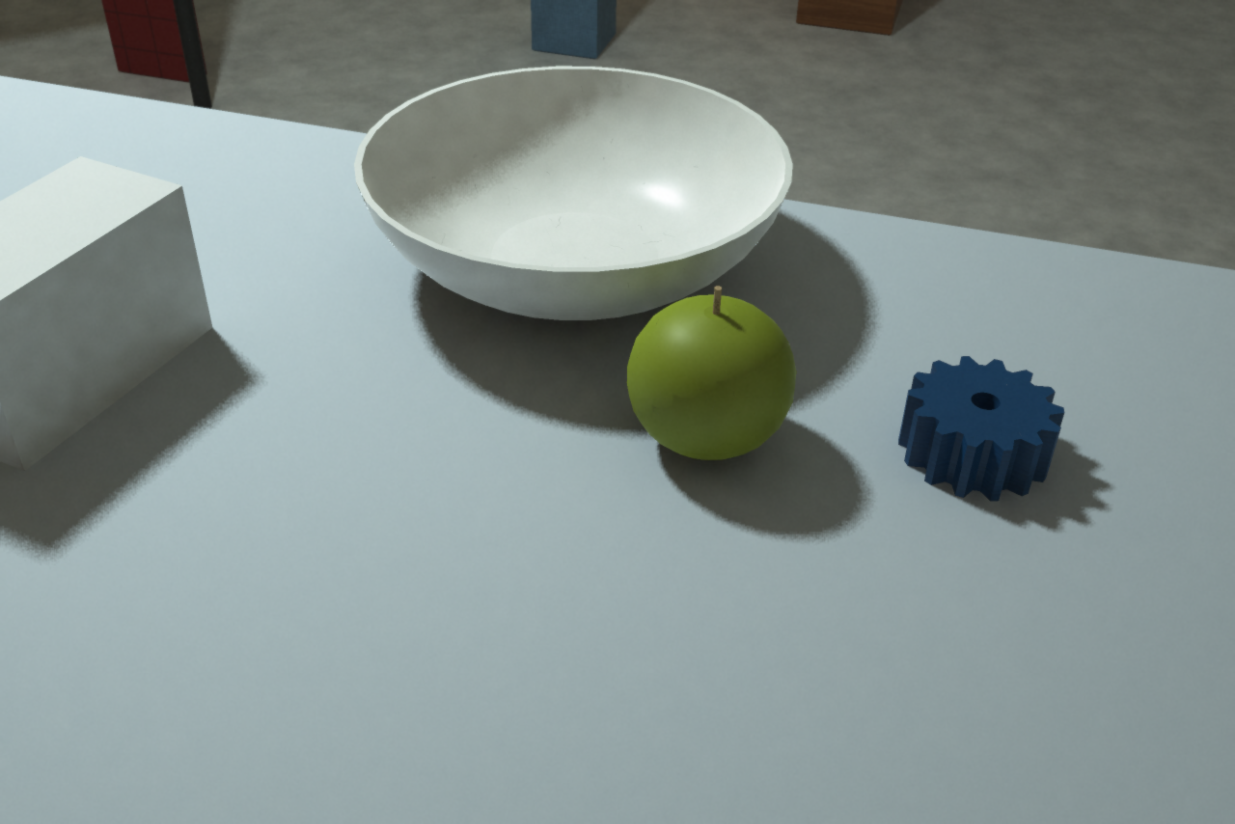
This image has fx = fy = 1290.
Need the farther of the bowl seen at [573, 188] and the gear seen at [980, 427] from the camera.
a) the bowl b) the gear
a

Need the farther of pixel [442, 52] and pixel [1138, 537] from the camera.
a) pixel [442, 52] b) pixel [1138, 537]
a

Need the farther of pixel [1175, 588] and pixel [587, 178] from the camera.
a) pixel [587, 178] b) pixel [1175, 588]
a

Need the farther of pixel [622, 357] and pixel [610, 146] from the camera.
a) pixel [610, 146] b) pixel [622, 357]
a

